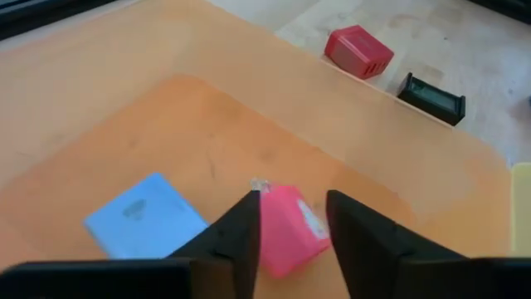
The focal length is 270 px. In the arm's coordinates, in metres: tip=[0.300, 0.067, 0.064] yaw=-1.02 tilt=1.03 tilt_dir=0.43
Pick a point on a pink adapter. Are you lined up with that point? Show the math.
Pink adapter: pixel (285, 228)
Going straight down, the gripper lands at: (273, 232)
Error right in the picture: about 0.007 m
Error up in the picture: about 0.003 m
Picture right, in the arm's axes = (cos(yaw), sin(yaw)) = (cos(-1.02), sin(-1.02)) = (0.523, -0.852)
Picture up, in the arm's axes = (-sin(yaw), cos(yaw)) = (0.852, 0.523)
Move = error right * picture right + error up * picture up = 0.007 * (0.523, -0.852) + 0.003 * (0.852, 0.523) = (0.006, -0.004) m
New position = tip + move = (0.300, 0.067) + (0.006, -0.004) = (0.306, 0.063) m
Distance to move = sqrt(0.006^2 + (-0.004)^2) = 0.007 m
Lined up (within 0.02 m)? 0.007 < 0.02, so yes
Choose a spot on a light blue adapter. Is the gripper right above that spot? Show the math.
Light blue adapter: pixel (146, 220)
Going straight down, the gripper lands at: (273, 232)
Error right in the picture: about -0.064 m
Error up in the picture: about 0.004 m
Picture right, in the arm's axes = (cos(yaw), sin(yaw)) = (cos(-1.02), sin(-1.02)) = (0.523, -0.852)
Picture up, in the arm's axes = (-sin(yaw), cos(yaw)) = (0.852, 0.523)
Move = error right * picture right + error up * picture up = -0.064 * (0.523, -0.852) + 0.004 * (0.852, 0.523) = (-0.030, 0.057) m
New position = tip + move = (0.300, 0.067) + (-0.030, 0.057) = (0.270, 0.124) m
Distance to move = sqrt((-0.030)^2 + 0.057^2) = 0.064 m
Lined up (within 0.02 m)? 0.064 >= 0.02, so no
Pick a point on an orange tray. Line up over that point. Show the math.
Orange tray: pixel (398, 158)
Going straight down, the gripper lands at: (273, 232)
Error right in the picture: about 0.093 m
Error up in the picture: about 0.064 m
Picture right, in the arm's axes = (cos(yaw), sin(yaw)) = (cos(-1.02), sin(-1.02)) = (0.523, -0.852)
Picture up, in the arm's axes = (-sin(yaw), cos(yaw)) = (0.852, 0.523)
Move = error right * picture right + error up * picture up = 0.093 * (0.523, -0.852) + 0.064 * (0.852, 0.523) = (0.103, -0.046) m
New position = tip + move = (0.300, 0.067) + (0.103, -0.046) = (0.403, 0.021) m
Distance to move = sqrt(0.103^2 + (-0.046)^2) = 0.113 m
Lined up already (within 0.02 m)? 0.113 >= 0.02, so no
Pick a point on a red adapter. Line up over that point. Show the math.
Red adapter: pixel (358, 50)
Going straight down, the gripper lands at: (273, 232)
Error right in the picture: about 0.089 m
Error up in the picture: about 0.196 m
Picture right, in the arm's axes = (cos(yaw), sin(yaw)) = (cos(-1.02), sin(-1.02)) = (0.523, -0.852)
Picture up, in the arm's axes = (-sin(yaw), cos(yaw)) = (0.852, 0.523)
Move = error right * picture right + error up * picture up = 0.089 * (0.523, -0.852) + 0.196 * (0.852, 0.523) = (0.214, 0.027) m
New position = tip + move = (0.300, 0.067) + (0.214, 0.027) = (0.514, 0.094) m
Distance to move = sqrt(0.214^2 + 0.027^2) = 0.216 m
Lined up already (within 0.02 m)? 0.216 >= 0.02, so no
